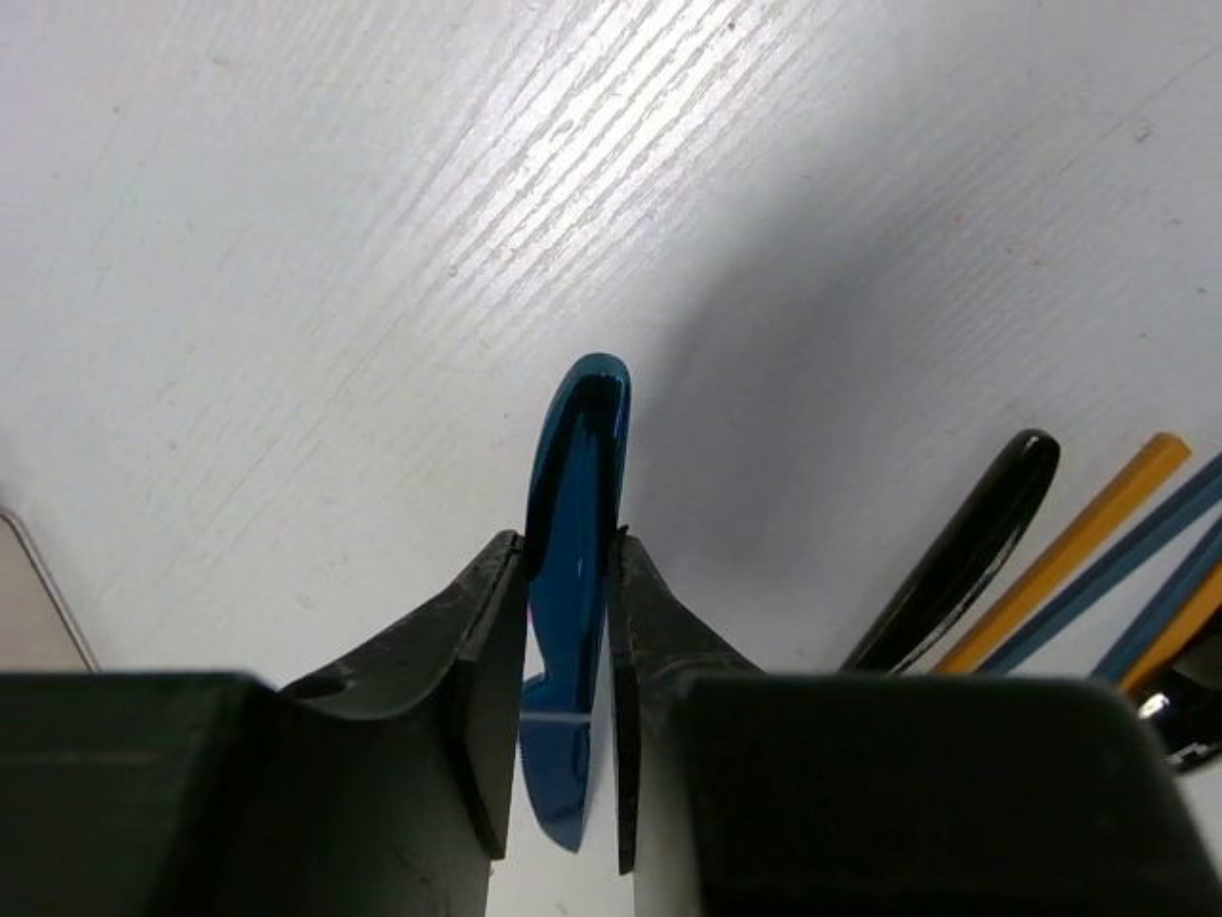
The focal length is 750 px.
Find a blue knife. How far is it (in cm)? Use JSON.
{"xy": [583, 440], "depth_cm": 13.0}
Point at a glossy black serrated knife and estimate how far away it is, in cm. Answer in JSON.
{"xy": [978, 539], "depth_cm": 19.5}
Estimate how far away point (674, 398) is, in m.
0.198
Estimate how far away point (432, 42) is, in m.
0.175
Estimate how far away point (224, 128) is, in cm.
19.0
